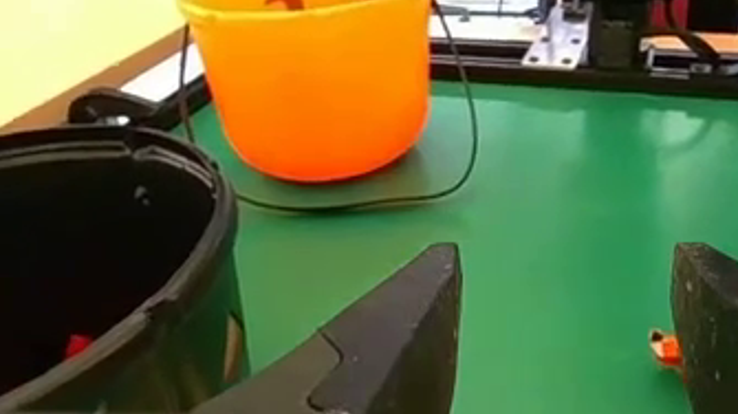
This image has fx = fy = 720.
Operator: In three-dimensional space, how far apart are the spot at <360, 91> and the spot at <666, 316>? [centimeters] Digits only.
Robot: 23.4
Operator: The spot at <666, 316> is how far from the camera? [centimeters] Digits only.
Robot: 36.5
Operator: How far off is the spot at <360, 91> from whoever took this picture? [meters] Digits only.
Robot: 0.467
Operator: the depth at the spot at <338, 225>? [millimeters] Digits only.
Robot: 474
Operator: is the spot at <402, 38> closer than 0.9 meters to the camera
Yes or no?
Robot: yes
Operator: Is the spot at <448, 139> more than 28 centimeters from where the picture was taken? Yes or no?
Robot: yes
